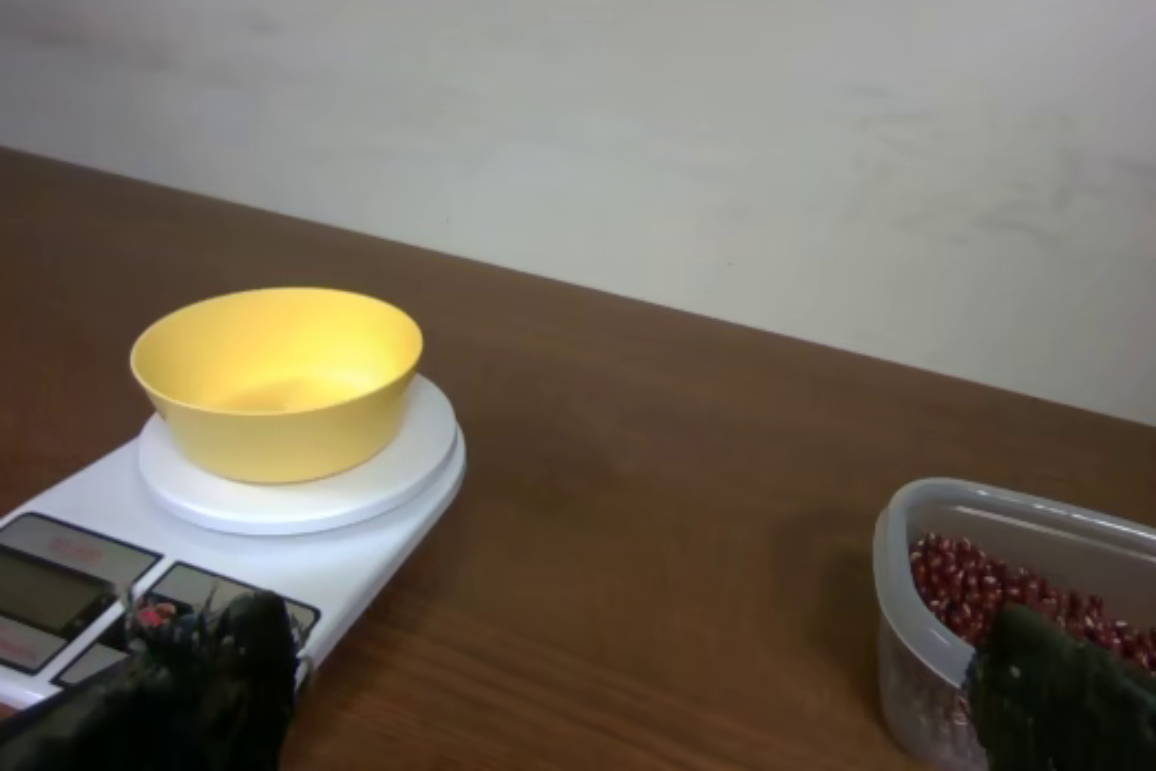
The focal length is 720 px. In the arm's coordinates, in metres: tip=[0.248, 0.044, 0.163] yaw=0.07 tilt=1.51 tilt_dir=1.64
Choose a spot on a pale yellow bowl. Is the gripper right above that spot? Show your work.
Pale yellow bowl: pixel (275, 370)
Spot straight below the gripper: below the image
Gap right in the image: about -0.178 m
Gap up in the image: about 0.257 m
Image right, in the arm's axes = (cos(yaw), sin(yaw)) = (cos(0.07), sin(0.07)) = (0.998, 0.070)
Image up, in the arm's axes = (-sin(yaw), cos(yaw)) = (-0.070, 0.998)
Move = gap right * image right + gap up * image up = -0.178 * (0.998, 0.070) + 0.257 * (-0.070, 0.998) = (-0.196, 0.244) m
Target = tip + move = (0.248, 0.044) + (-0.196, 0.244) = (0.052, 0.288) m
Distance to move = sqrt((-0.196)^2 + 0.244^2) = 0.313 m
Lined up (within 0.02 m)? 0.313 >= 0.02, so no
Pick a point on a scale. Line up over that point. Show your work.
Scale: pixel (166, 531)
Spot straight below the gripper: below the image
Gap right in the image: about -0.183 m
Gap up in the image: about 0.162 m
Image right, in the arm's axes = (cos(yaw), sin(yaw)) = (cos(0.07), sin(0.07)) = (0.998, 0.070)
Image up, in the arm's axes = (-sin(yaw), cos(yaw)) = (-0.070, 0.998)
Move = gap right * image right + gap up * image up = -0.183 * (0.998, 0.070) + 0.162 * (-0.070, 0.998) = (-0.194, 0.149) m
Target = tip + move = (0.248, 0.044) + (-0.194, 0.149) = (0.054, 0.193) m
Distance to move = sqrt((-0.194)^2 + 0.149^2) = 0.245 m
Lined up before the move (within 0.02 m)? 0.245 >= 0.02, so no
